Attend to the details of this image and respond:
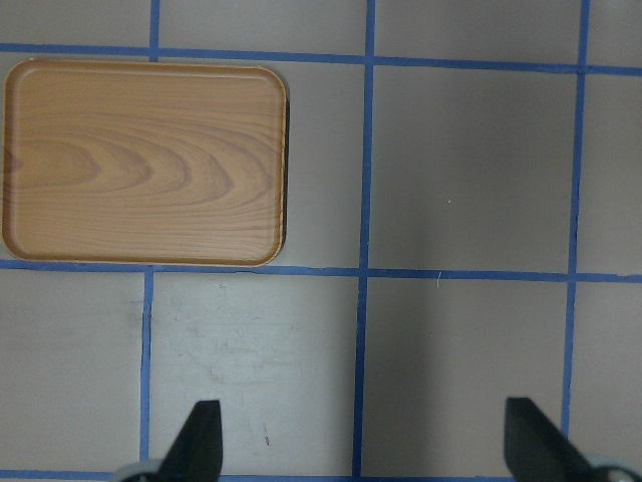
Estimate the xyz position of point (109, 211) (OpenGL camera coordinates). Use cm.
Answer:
(-24.3, 3.2, -52.3)

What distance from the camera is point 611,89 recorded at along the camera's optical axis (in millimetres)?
537

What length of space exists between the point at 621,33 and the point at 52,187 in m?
0.68

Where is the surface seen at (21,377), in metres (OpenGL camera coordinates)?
(-0.345, -0.155, -0.524)

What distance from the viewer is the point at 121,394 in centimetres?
52.8

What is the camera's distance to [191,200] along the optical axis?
52.5cm

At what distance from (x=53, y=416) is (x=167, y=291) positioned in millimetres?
192

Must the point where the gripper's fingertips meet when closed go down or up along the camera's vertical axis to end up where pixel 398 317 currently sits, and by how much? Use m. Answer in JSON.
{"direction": "down", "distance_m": 0.031}

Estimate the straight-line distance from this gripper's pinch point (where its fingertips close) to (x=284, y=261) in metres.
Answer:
0.38

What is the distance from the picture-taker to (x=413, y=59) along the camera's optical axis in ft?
1.74

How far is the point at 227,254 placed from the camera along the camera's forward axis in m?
0.53

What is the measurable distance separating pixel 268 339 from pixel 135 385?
0.16 meters

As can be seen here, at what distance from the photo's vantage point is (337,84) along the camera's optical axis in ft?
1.73

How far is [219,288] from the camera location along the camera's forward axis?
529 millimetres

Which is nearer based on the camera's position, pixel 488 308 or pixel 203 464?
pixel 203 464

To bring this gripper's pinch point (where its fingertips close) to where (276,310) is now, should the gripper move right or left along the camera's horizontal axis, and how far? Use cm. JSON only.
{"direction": "left", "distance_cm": 6.8}

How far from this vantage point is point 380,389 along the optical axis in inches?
21.09

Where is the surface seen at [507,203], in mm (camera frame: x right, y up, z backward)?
(210, 42, -536)

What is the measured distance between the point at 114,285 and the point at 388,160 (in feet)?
1.12

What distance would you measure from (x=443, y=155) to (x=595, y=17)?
23.9cm

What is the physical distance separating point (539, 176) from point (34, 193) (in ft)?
1.89

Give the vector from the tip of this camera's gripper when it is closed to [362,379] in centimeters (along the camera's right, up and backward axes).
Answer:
(3.1, -10.2, -37.5)

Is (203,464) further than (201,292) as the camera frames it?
No

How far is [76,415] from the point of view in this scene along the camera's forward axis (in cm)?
52.7
